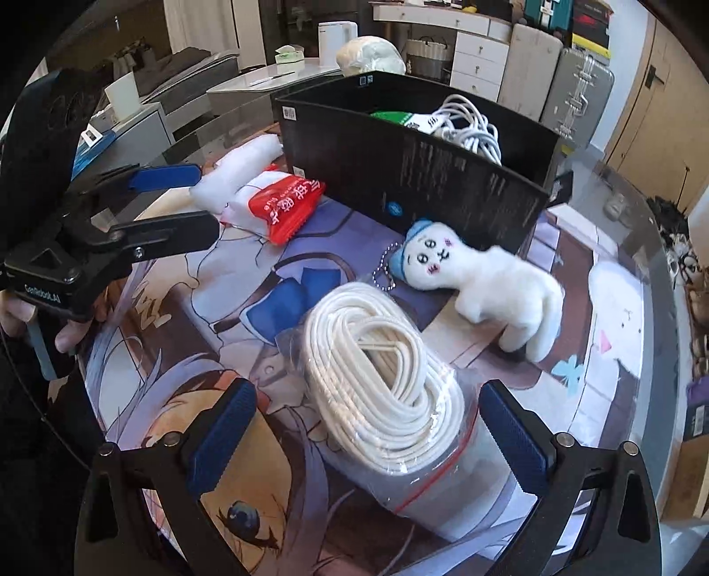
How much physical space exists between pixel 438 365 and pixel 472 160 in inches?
3.67

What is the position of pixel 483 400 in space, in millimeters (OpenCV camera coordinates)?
(51, 41, 107)

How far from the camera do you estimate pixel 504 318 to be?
11.3 cm

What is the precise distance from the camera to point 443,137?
6.20 inches

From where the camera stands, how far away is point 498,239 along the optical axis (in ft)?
0.416

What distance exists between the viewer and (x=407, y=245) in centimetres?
14.1

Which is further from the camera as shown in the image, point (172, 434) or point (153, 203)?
point (153, 203)

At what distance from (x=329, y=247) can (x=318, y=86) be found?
13.1cm

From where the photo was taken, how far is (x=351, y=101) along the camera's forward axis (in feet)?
0.618

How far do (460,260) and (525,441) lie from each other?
0.088 meters

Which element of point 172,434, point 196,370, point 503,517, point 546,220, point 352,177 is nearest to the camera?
point 172,434

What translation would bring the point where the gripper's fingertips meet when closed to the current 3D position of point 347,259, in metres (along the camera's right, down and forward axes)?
(-0.013, -0.065, 0.032)

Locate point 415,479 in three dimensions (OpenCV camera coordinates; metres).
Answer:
(0.021, 0.077, 0.104)

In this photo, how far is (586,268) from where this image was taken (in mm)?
167

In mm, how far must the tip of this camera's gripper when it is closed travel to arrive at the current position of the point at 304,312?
51

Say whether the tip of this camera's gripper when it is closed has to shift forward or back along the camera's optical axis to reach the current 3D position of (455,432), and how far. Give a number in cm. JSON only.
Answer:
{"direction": "back", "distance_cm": 2.9}

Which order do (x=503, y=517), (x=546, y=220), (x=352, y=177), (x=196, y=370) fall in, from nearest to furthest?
(x=503, y=517) → (x=196, y=370) → (x=352, y=177) → (x=546, y=220)

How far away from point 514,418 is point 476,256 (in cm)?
7.8

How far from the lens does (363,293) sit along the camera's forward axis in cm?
12.5

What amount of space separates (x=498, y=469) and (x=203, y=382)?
157mm

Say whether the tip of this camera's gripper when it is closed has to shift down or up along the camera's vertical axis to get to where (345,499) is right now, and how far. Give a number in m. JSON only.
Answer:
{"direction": "down", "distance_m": 0.049}

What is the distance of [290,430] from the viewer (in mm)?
114

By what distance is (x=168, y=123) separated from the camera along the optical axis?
1.023 meters

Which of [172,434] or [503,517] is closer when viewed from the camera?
[172,434]

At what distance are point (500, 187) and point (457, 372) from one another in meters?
0.092

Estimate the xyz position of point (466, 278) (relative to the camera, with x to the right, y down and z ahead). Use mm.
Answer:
(48, -14, 125)

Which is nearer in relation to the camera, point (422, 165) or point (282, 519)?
point (282, 519)
